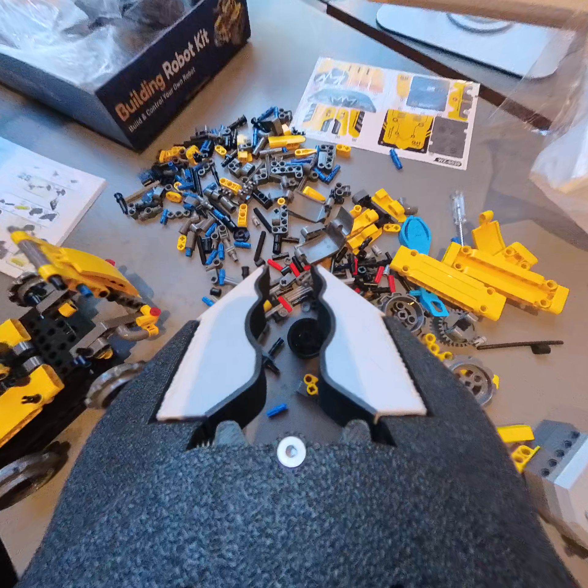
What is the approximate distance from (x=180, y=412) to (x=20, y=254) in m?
0.303

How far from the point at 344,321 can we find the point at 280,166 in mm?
213

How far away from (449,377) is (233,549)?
67 millimetres

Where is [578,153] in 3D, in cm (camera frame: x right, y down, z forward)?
(18.0, -8.9, 15.6)

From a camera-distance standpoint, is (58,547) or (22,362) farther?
(22,362)

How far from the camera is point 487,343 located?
0.651 feet

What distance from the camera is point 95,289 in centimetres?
15.8

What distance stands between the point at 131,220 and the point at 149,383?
0.782 feet

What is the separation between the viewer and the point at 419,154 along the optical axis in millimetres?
258

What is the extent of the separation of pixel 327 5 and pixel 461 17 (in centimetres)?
17.6

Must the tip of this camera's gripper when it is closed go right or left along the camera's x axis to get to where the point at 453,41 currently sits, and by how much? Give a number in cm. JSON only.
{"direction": "right", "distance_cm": 19.6}

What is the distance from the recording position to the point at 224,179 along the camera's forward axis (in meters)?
0.248

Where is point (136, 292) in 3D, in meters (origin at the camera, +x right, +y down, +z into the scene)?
(-0.125, -0.001, 0.197)

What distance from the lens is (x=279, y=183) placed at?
254 mm

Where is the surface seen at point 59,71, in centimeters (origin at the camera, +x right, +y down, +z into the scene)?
(-20.8, -19.7, 21.9)

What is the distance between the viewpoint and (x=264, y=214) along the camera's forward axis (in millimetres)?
245

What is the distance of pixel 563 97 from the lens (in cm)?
26.9

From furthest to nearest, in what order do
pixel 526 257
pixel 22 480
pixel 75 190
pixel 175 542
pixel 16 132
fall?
pixel 16 132
pixel 75 190
pixel 526 257
pixel 22 480
pixel 175 542

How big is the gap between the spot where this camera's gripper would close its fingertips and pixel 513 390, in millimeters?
191

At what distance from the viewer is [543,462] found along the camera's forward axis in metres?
0.159

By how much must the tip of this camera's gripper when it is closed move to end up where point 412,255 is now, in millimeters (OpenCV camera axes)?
(102, -19, 58)

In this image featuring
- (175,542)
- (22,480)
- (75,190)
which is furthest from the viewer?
(75,190)

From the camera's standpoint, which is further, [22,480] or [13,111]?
[13,111]

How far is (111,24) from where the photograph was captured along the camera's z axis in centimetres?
25.5

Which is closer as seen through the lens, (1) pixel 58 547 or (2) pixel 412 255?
(1) pixel 58 547

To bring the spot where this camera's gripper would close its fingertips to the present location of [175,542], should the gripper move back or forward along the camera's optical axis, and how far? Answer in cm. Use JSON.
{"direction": "back", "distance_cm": 11.3}

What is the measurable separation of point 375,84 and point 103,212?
336mm
